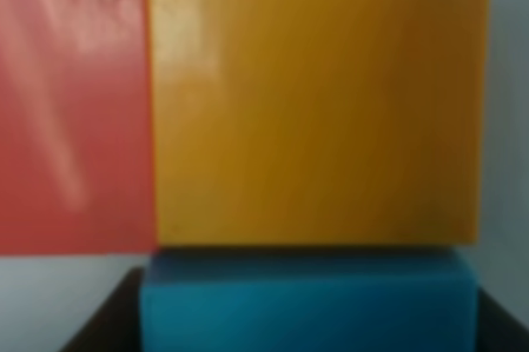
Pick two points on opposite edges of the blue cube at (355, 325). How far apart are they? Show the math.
True size: about 4.4 cm
Edge pixels: (140, 325), (475, 325)
Size in the image = 475 - 140 = 335 px
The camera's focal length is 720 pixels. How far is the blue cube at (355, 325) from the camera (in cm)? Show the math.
Distance = focal length * true size / size in the image = 720 * 4.4 / 335 = 9.5 cm
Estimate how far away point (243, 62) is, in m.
0.089
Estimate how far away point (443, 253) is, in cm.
9.9
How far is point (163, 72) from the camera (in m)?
0.089
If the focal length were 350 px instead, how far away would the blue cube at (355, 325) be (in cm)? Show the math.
Distance = focal length * true size / size in the image = 350 * 4.4 / 335 = 4.6 cm
